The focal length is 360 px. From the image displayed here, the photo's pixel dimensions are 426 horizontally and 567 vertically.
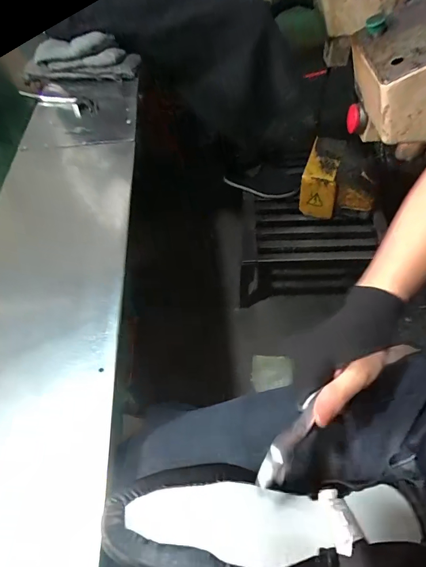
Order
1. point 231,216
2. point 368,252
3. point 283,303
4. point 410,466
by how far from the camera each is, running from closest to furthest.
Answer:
point 410,466, point 368,252, point 231,216, point 283,303

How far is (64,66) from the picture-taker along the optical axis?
81.8cm

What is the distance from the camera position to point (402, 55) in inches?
25.79

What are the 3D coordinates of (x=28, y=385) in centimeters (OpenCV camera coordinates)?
(-20.7, 11.4, 40.4)

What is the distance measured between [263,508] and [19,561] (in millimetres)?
227

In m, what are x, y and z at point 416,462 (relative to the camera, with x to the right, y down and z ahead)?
(0.204, 0.180, 0.362)

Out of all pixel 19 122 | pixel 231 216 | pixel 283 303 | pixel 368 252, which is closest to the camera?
pixel 19 122

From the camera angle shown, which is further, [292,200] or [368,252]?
[292,200]

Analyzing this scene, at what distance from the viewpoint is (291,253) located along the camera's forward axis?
1.100 m

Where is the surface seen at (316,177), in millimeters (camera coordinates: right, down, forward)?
(307, -313, 1067)

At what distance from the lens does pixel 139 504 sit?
0.981 feet

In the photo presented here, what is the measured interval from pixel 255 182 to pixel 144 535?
1148mm

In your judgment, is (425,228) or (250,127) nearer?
(425,228)

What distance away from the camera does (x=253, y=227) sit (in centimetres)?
117.9

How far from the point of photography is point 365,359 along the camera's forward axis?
31.8cm

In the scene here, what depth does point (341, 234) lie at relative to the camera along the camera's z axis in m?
1.140

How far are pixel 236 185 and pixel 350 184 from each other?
14.37 inches

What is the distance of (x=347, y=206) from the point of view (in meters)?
1.119

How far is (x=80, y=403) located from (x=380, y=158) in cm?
113.8

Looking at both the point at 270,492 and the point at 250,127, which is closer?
the point at 270,492

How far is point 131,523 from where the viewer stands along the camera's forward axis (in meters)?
0.289

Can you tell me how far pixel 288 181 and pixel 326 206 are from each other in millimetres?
264

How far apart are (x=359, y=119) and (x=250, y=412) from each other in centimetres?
76.4
